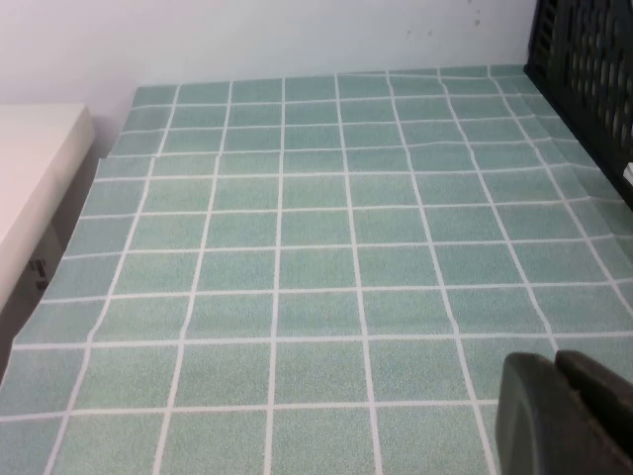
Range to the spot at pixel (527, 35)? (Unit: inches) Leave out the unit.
22.8
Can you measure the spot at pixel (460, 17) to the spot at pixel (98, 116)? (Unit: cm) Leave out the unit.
36.3
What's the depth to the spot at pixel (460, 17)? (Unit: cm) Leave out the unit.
56.5
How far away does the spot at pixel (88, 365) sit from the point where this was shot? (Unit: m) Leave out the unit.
0.319
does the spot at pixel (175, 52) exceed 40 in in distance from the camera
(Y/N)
N
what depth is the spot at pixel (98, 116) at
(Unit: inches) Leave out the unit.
23.8
